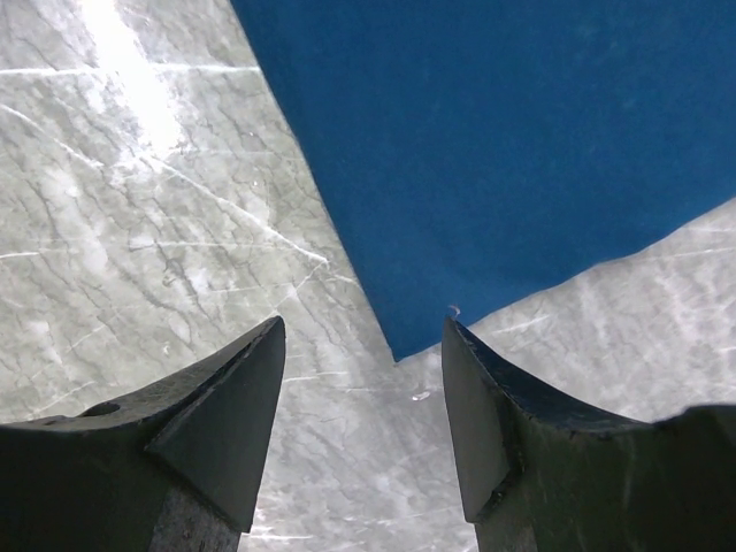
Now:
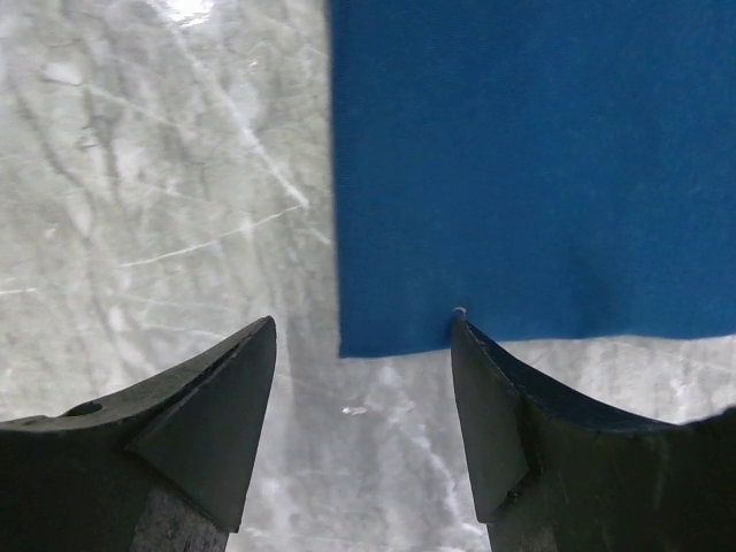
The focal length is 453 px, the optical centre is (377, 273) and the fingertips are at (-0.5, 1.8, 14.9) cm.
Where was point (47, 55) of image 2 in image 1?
[128, 235]
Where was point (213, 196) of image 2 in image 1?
[262, 280]
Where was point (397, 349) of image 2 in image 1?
[434, 339]
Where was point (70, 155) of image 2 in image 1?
[162, 292]
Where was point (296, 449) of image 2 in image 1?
[390, 442]
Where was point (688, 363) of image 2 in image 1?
[661, 261]
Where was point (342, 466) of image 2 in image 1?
[429, 444]
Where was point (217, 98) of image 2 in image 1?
[241, 215]
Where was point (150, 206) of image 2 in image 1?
[223, 304]
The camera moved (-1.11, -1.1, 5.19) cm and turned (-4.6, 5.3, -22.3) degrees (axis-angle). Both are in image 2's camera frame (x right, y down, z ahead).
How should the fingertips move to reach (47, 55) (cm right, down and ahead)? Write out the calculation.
Same point in image 1: (128, 235)
Lens distortion: small
Without the rotation = (128, 235) rotated by (4.6, -5.3, 22.3) degrees = (110, 88)
Parallax in x = 110 - 47 = 63 px
Pixels from centre = 110 - 377 = -267 px
Depth = (focal length · move right - pixels from centre · move ahead) / parallax = (453 · (-1.11) - (-267) · 5.19) / 63 = (-502.83 - (-1385.73)) / 63 = 882.9 / 63 = 14.0 cm
Right of the camera ≈ -10.3 cm
Down from the camera ≈ -6.9 cm
From the fingertips = (right, down, depth) - fingertips = (-10.3, -6.9, 14.0) - (-0.5, 1.8, 14.9) = (-9.8, -8.7, -0.9) cm
Between the fingers? no
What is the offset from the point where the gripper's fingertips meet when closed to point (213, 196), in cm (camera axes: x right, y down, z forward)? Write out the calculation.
Same point in image 1: (262, 280)
Lens distortion: small, but the point shifts too little to triangulate reliably
Estimated depth ≈ 15.1 cm
Right of the camera = (x - centre x) · depth / focal length = (213 - 377) · 15.1 / 453 = -5.5 cm
Down from the camera = (y - centre y) · depth / focal length = (196 - 273) · 15.1 / 453 = -2.6 cm
From the fingertips = (right, down, depth) - fingertips = (-5.5, -2.6, 15.1) - (-0.5, 1.8, 14.9) = (-5.0, -4.4, 0.2) cm
Between the fingers? no
